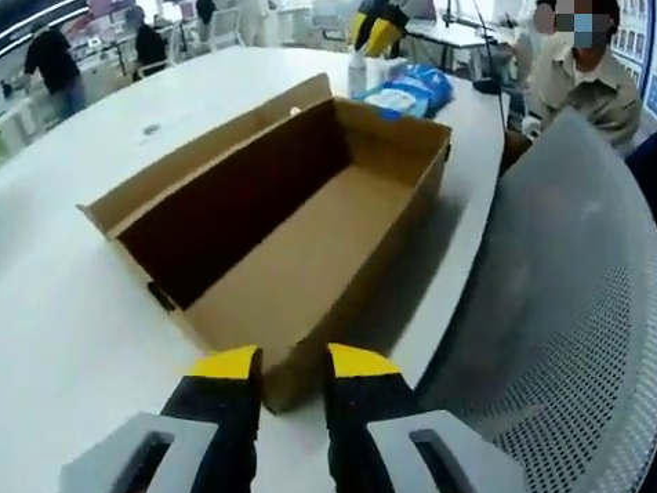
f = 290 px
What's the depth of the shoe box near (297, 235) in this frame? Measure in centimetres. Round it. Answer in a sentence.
Along the camera's viewing axis, the shoe box near (297, 235) is 30 cm out.

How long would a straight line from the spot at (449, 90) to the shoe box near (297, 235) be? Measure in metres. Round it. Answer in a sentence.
The real-world distance between the spot at (449, 90) and the shoe box near (297, 235) is approximately 0.51 m.

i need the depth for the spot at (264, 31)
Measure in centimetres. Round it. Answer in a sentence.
The distance between the lens and the spot at (264, 31) is 294 cm.

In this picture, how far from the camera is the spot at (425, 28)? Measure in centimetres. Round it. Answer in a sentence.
From the lens, the spot at (425, 28) is about 79 cm away.

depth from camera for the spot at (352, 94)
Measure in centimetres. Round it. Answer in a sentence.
Relative to the camera, the spot at (352, 94) sits at a depth of 48 cm.

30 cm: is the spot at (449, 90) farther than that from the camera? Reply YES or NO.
YES

